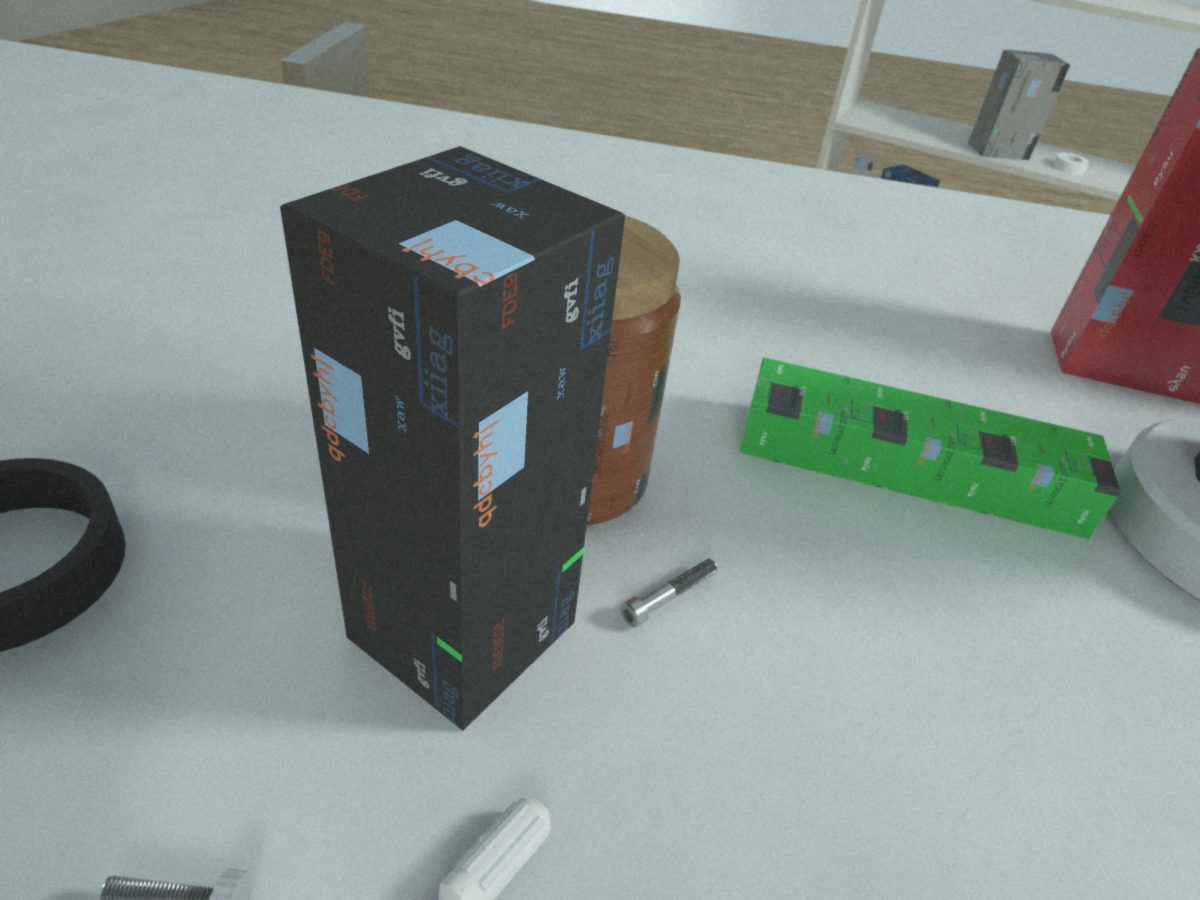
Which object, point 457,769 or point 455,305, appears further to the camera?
point 457,769

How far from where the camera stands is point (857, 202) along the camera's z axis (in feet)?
2.510

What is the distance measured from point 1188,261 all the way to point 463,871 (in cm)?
52.7

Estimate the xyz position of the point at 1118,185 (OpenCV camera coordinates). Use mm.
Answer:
(896, -457, 1448)

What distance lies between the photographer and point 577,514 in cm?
31.6

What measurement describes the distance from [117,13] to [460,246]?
13.214ft

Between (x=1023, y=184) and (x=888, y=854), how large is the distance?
316.7 cm

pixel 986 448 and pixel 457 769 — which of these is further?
pixel 986 448

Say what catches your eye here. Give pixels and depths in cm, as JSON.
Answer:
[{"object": "box", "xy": [455, 409], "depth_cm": 22.3}]

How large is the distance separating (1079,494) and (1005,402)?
12.2cm

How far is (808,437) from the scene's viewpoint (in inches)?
17.74

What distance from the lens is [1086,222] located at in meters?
0.782

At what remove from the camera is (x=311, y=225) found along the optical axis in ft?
0.732

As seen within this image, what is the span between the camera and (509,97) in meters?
3.111

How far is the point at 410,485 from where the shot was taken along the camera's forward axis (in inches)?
10.11

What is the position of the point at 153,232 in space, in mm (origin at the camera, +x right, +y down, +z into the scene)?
(-317, -155, 596)

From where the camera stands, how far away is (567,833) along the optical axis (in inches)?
11.68

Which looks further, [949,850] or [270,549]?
[270,549]
